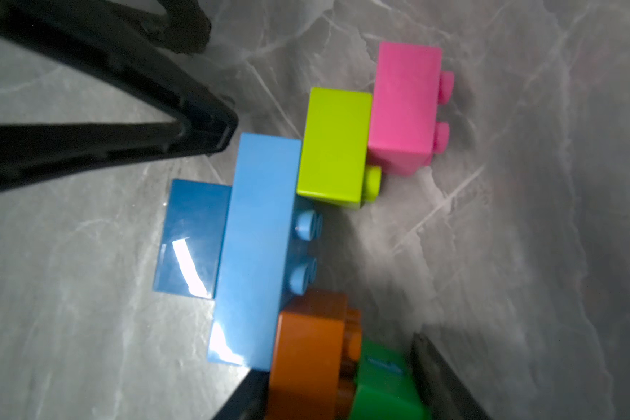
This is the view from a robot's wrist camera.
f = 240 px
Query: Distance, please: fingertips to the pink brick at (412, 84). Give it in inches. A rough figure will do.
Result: The pink brick at (412, 84) is located 4 in from the end effector's fingertips.
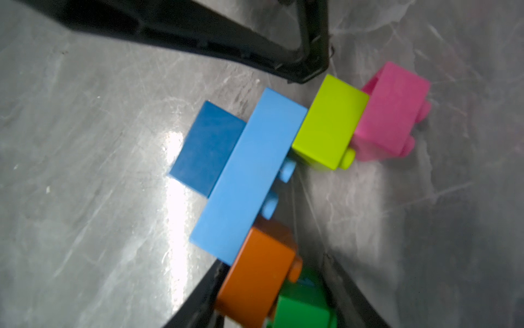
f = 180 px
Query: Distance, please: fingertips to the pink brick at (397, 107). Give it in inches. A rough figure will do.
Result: The pink brick at (397, 107) is located 3 in from the end effector's fingertips.
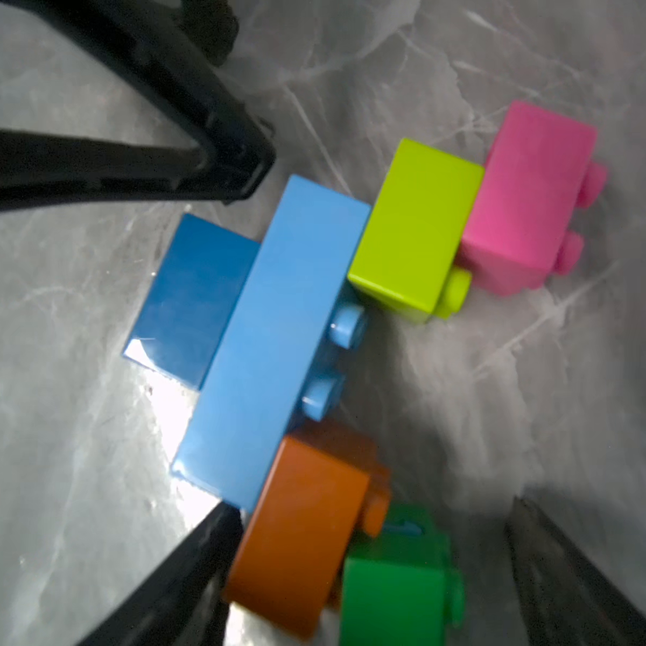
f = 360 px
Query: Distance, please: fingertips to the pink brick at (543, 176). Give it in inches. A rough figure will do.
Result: The pink brick at (543, 176) is located 3 in from the end effector's fingertips.
